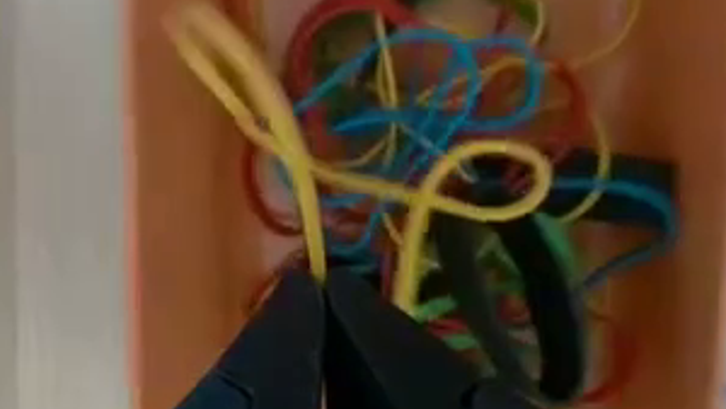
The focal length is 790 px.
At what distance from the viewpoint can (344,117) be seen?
0.732ft

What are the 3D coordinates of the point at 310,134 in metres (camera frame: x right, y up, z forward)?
(-0.016, 0.020, 0.226)

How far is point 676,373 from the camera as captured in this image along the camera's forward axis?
22.6 cm

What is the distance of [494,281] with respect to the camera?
22.0cm

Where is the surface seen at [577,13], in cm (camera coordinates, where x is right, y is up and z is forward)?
(6.0, 5.6, 23.9)

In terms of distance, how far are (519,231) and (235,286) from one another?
0.09m

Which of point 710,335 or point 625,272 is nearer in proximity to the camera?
point 710,335

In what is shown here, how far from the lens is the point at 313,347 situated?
8.2cm

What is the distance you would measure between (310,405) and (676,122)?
0.18 metres

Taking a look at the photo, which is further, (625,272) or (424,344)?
(625,272)

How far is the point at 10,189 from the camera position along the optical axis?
250 millimetres

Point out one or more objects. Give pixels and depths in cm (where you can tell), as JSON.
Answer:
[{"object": "orange-red bin", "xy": [168, 189], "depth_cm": 19.1}, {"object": "yellow rubber band", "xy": [240, 93]}]

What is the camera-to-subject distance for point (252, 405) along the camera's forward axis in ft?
0.22

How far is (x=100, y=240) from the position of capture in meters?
0.25

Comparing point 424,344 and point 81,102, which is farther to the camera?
point 81,102

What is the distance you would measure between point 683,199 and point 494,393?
0.536 feet

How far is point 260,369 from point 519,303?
0.16 m

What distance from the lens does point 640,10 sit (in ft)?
0.78
